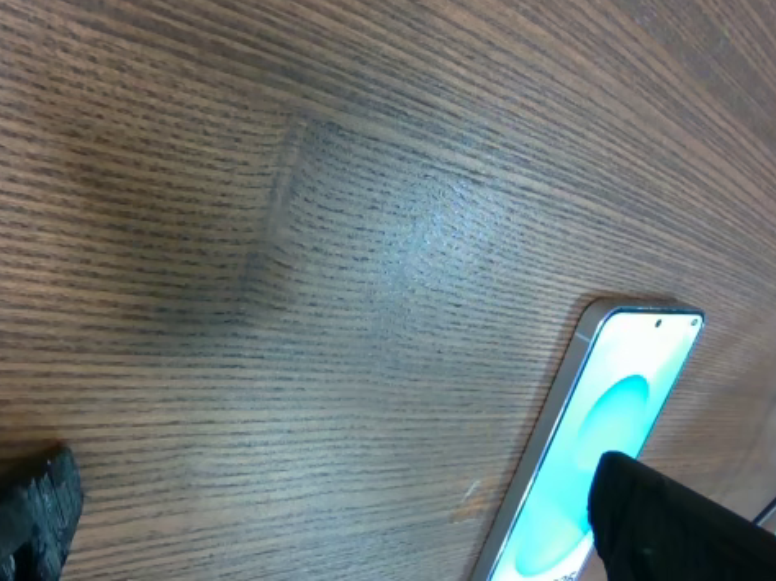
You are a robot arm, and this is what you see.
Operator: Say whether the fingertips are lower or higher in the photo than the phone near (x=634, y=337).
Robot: lower
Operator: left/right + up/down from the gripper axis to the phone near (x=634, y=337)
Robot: right 100 mm, down 22 mm
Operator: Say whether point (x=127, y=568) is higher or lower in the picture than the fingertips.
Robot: lower
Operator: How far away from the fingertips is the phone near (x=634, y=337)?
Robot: 132 mm
